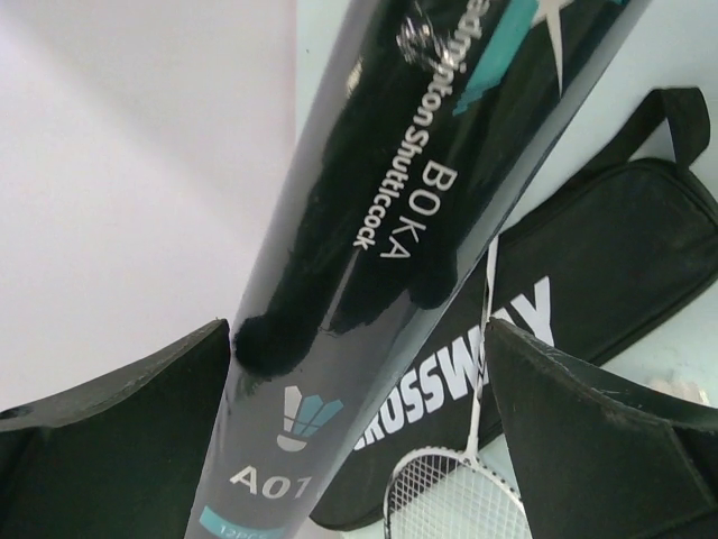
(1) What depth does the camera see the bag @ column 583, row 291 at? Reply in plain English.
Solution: From the viewpoint of this photo, the bag @ column 583, row 291 is 32.1 centimeters away.
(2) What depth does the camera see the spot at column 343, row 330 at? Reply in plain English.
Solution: From the viewpoint of this photo, the spot at column 343, row 330 is 12.3 centimeters away.
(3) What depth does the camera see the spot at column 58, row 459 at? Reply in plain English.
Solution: From the viewpoint of this photo, the spot at column 58, row 459 is 6.9 centimeters away.
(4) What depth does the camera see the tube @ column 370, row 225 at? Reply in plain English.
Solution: From the viewpoint of this photo, the tube @ column 370, row 225 is 10.9 centimeters away.
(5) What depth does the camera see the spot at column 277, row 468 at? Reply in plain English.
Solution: From the viewpoint of this photo, the spot at column 277, row 468 is 15.0 centimeters away.
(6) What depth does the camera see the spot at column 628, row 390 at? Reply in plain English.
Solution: From the viewpoint of this photo, the spot at column 628, row 390 is 8.5 centimeters away.
